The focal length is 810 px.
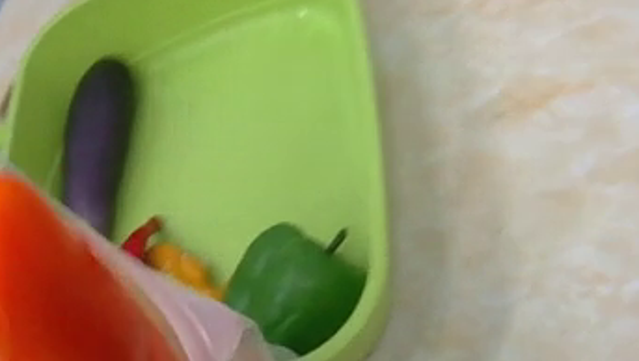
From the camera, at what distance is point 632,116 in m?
0.498

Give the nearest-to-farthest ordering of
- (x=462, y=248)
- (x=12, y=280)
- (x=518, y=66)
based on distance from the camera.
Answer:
1. (x=12, y=280)
2. (x=462, y=248)
3. (x=518, y=66)

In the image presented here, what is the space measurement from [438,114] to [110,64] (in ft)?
0.888

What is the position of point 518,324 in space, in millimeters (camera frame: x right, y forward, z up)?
(111, 458, -81)

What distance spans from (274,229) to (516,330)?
148 millimetres

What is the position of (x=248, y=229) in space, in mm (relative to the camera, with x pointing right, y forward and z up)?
(-50, 559, -35)

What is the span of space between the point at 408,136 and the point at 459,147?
3.7 cm

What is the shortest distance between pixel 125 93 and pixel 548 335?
375mm

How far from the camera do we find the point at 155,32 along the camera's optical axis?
2.166 ft

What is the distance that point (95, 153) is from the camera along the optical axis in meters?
0.608

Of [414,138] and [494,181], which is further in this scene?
[414,138]

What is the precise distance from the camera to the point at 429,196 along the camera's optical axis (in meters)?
0.523

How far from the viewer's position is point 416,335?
47.7 centimetres

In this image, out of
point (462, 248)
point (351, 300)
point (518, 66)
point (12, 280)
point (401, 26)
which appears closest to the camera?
point (12, 280)

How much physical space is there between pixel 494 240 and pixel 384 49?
178mm

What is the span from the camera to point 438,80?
56.5cm

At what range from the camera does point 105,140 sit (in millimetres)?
615

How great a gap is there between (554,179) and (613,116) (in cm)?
5.1

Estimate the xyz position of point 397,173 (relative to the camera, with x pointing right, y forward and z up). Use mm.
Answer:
(50, 541, 3)

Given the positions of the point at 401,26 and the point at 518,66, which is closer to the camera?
the point at 518,66

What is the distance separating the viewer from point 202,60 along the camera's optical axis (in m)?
0.662

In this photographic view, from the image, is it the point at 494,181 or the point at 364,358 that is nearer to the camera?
the point at 364,358

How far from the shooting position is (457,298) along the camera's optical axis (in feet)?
1.575
